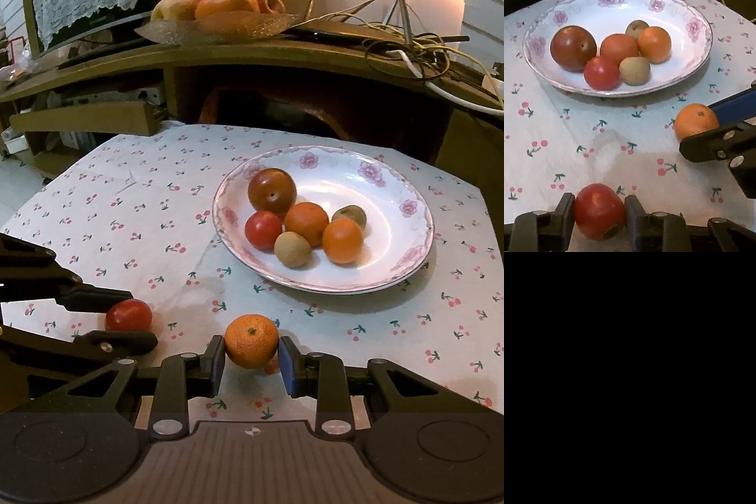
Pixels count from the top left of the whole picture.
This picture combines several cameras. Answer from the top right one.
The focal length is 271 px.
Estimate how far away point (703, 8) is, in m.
0.311
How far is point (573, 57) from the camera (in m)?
0.221
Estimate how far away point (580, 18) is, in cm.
29.1
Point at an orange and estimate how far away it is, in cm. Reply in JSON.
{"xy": [694, 120], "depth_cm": 16.6}
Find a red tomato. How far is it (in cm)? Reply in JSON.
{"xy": [599, 211], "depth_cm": 14.0}
